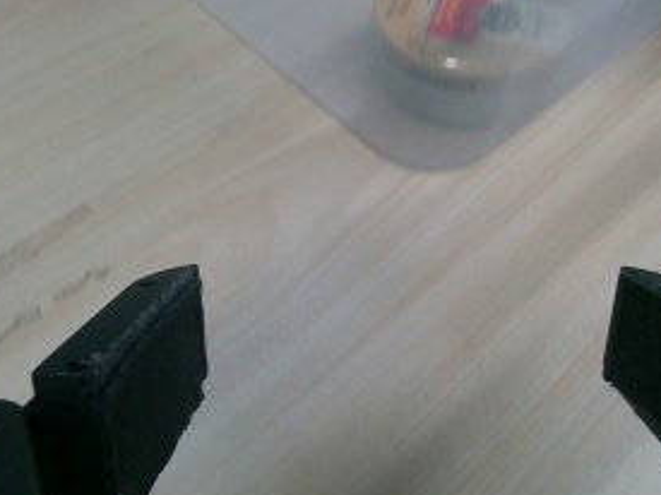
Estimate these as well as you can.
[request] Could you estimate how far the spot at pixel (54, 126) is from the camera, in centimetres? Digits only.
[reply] 21
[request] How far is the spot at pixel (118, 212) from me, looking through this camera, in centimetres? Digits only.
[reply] 18
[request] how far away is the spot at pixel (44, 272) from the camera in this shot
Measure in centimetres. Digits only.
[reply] 17
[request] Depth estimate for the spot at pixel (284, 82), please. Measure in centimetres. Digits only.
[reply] 21
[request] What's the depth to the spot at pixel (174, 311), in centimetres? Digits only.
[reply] 8
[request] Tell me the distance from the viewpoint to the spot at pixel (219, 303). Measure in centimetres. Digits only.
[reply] 16
